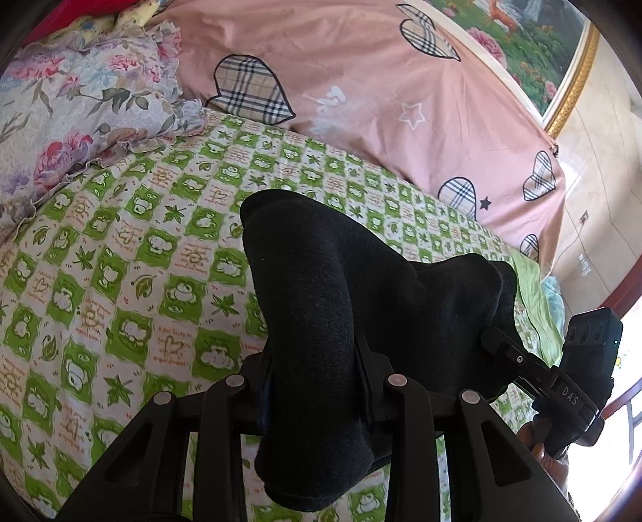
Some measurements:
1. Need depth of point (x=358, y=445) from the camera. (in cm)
8.0
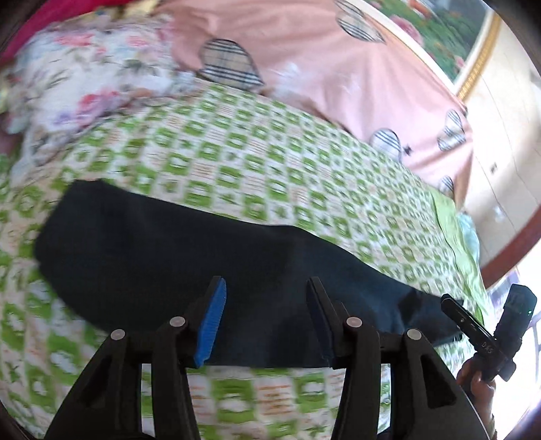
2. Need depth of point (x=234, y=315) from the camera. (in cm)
16.3
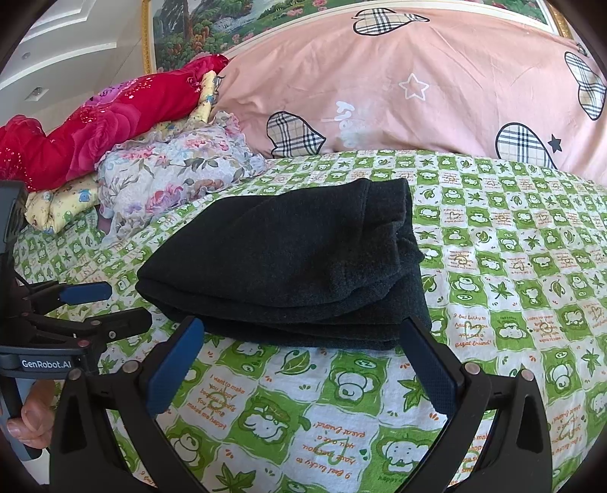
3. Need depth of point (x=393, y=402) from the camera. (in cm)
10.9
